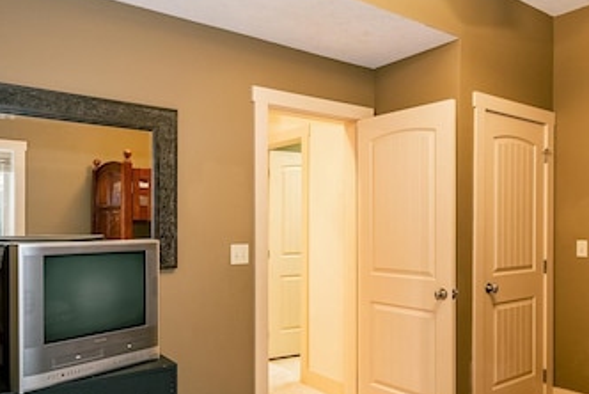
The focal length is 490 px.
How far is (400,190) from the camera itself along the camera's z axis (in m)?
3.05

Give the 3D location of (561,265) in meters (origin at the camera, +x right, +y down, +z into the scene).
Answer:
(1.87, 0.48, 3.38)

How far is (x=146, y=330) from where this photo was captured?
82.0 inches

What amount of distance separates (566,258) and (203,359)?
8.30 feet

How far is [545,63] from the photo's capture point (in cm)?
342

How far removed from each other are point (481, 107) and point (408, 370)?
1.65m

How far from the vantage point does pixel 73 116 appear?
7.56 feet

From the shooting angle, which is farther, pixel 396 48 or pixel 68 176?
pixel 396 48

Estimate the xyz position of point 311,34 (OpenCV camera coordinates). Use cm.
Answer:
(10, -91, 280)

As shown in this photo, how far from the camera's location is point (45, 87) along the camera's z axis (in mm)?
2244

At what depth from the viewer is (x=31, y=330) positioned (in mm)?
1741

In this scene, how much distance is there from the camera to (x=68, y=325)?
6.10ft

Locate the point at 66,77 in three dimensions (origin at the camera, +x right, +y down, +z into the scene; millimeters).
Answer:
(-1043, -545, 2305)

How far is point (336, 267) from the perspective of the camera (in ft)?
11.5

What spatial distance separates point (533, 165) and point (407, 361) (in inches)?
61.7

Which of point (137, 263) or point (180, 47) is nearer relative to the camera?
point (137, 263)

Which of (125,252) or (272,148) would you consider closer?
(125,252)

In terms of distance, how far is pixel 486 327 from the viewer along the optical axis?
297 centimetres

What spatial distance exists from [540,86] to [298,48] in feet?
5.57

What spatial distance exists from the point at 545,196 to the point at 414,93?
3.98 ft

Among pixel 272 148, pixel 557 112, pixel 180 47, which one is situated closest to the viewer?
pixel 180 47

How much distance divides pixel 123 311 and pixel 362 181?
1.80m

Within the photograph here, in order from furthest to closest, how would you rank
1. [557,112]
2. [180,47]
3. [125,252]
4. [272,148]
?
[272,148] > [557,112] > [180,47] > [125,252]
